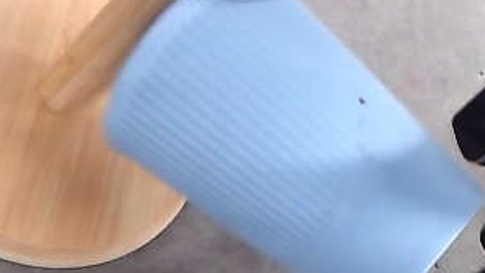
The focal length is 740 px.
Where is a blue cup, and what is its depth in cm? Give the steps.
Position in the image: (242, 101)
Edges: (148, 31), (446, 248)
Size in pixels = √((446 − 148)² + (248 − 31)²) = 369 px
Physical size ≈ 11.3 cm
Distance = focal length × physical size / size in pixels = 740 × 11.3 / 369 = 22.7 cm
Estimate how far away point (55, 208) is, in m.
0.319
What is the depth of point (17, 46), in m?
0.333
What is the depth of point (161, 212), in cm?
35.6
